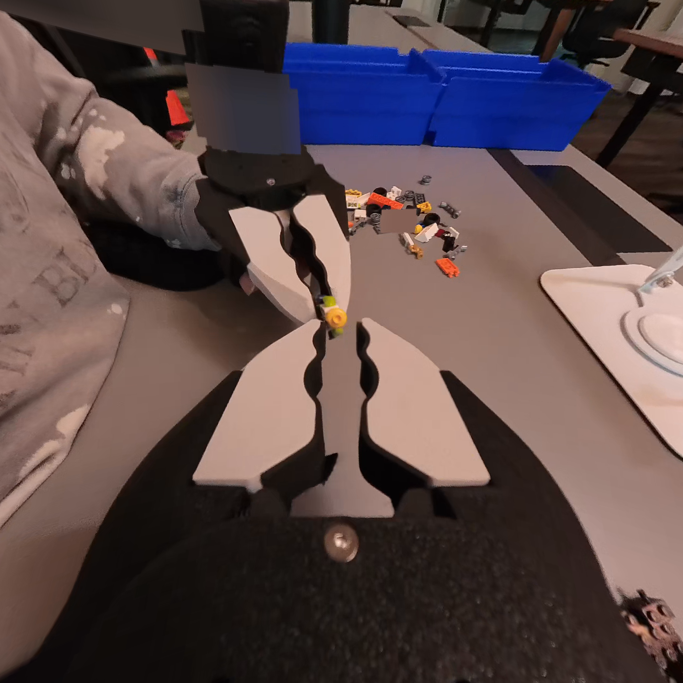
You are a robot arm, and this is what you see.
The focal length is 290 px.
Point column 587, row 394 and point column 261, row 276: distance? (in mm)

approx 281 millimetres

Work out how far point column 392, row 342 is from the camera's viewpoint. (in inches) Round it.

It's roughly 4 inches from the lens.

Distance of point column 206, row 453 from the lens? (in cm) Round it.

It's about 7 centimetres away.

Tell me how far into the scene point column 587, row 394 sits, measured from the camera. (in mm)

Around 246 millimetres.

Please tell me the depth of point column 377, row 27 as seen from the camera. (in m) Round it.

Depth: 1.00 metres.

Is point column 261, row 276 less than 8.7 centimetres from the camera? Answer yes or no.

no

